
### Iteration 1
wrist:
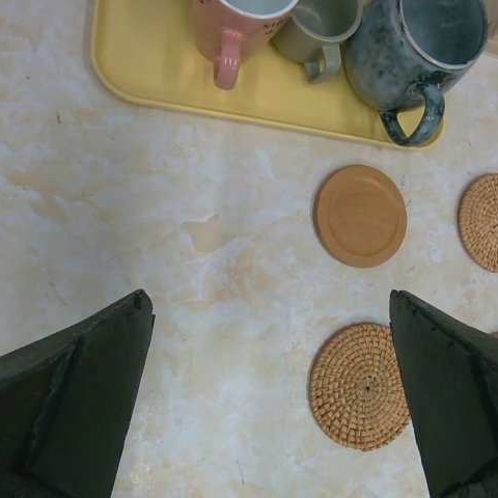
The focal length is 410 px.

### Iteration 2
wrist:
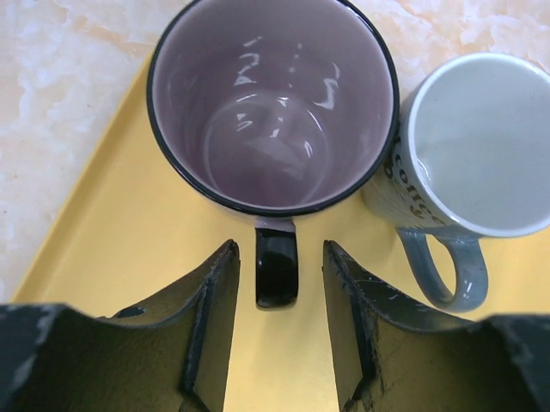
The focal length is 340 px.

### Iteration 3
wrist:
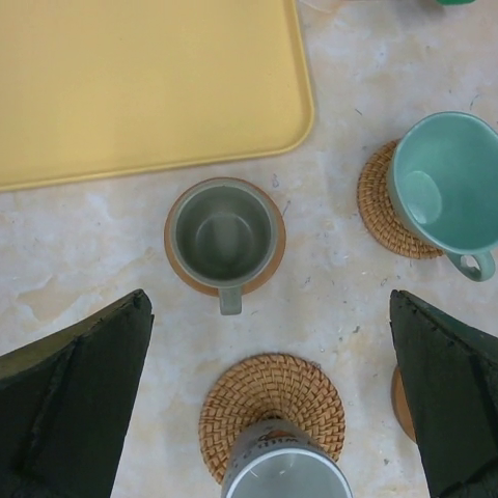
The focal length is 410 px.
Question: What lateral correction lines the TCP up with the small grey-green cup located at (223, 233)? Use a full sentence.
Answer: The side-to-side move that centers the gripper on the small grey-green cup located at (223, 233) is 35 millimeters left.

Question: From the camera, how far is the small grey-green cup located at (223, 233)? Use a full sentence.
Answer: The small grey-green cup located at (223, 233) appears at a camera distance of 297 millimeters.

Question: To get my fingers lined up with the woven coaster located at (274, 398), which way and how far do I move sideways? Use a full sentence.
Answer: The arm's lateral step to align the jaws with the woven coaster located at (274, 398) is 3 millimeters right.

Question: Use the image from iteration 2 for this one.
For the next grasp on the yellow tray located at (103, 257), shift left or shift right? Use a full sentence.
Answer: Relative to the end effector, the yellow tray located at (103, 257) falls on the left.

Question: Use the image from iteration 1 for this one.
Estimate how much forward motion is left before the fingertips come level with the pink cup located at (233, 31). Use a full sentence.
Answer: Only counting the approach direction, the pink cup located at (233, 31) is forward of the fingertip plane by 188 millimeters.

